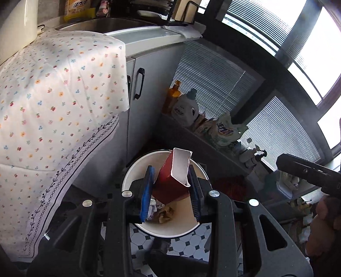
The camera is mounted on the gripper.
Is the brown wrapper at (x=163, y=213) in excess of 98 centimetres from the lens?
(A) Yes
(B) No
B
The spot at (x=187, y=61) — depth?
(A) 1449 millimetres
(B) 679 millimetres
B
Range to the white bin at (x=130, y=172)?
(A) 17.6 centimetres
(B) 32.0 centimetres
B
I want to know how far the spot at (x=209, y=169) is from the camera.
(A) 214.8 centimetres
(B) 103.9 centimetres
B
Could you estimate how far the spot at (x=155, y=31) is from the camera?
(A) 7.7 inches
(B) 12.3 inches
B
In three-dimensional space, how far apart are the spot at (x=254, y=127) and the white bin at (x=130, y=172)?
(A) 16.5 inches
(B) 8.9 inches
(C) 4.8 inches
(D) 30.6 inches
D
